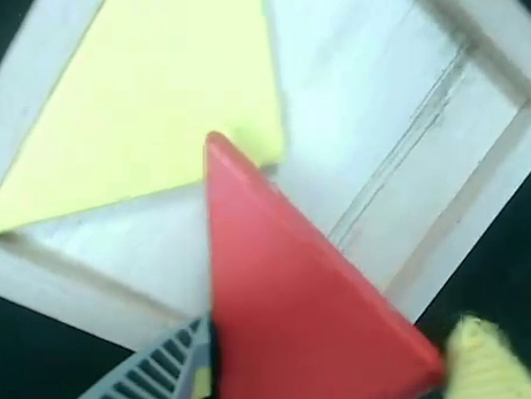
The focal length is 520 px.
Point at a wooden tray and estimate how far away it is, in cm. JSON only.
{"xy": [426, 91], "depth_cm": 13.5}
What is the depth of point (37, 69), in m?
0.103
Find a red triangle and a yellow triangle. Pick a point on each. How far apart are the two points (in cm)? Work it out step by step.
Red triangle: pixel (322, 359), depth ≈ 11.9 cm
Yellow triangle: pixel (171, 64), depth ≈ 11.0 cm
Offset in the image plane ≈ 7.2 cm
Depth offset = 11.9 − 11.0 = 0.9 cm
Straight-line distance = √(offset in the image plane² + depth offset²) = √(7.2² + 0.9²) = 7.3 cm
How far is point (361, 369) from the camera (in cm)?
11.6
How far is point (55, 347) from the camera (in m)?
0.130
